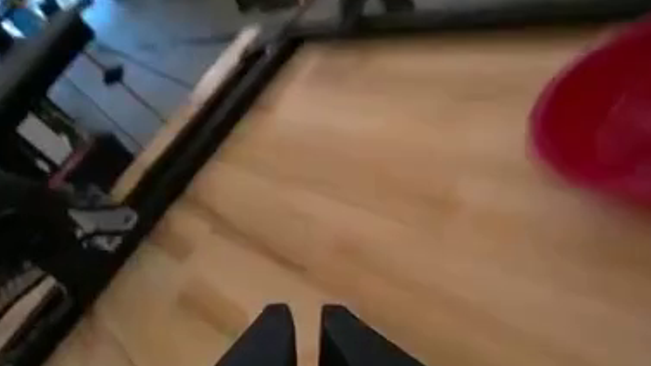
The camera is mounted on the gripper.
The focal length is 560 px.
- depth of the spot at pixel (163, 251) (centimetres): 55.6
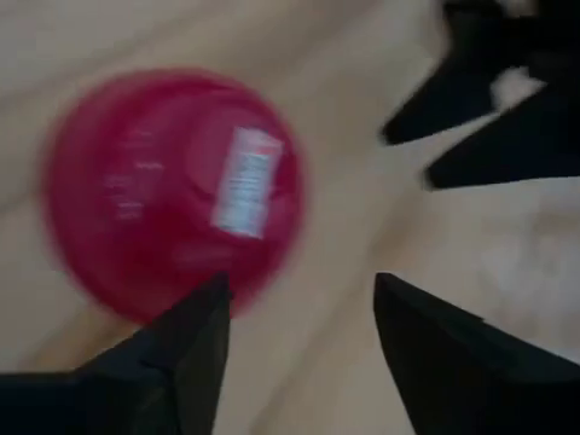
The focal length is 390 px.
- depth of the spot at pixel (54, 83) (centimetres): 14.9
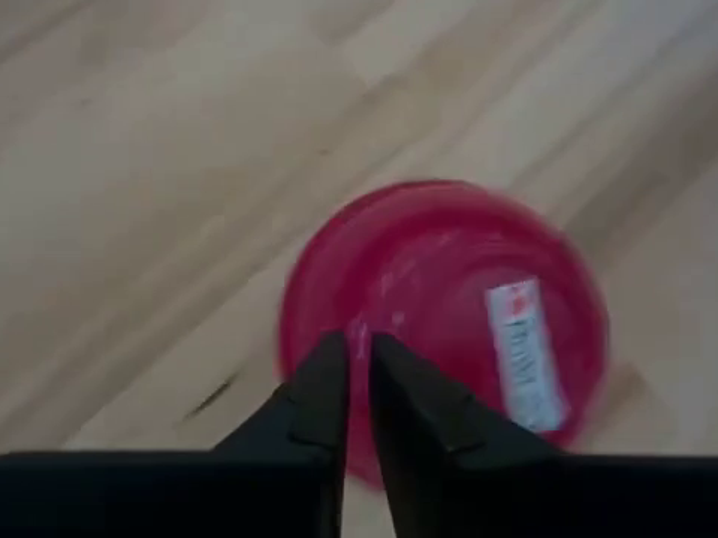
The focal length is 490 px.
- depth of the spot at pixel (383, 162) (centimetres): 18.5
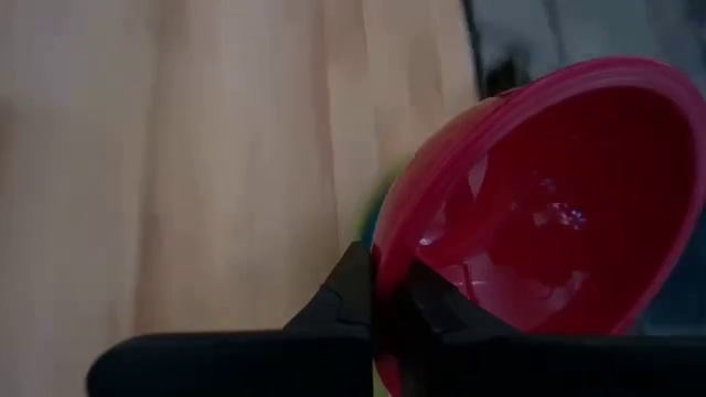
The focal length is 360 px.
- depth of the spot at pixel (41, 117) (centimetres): 22.6
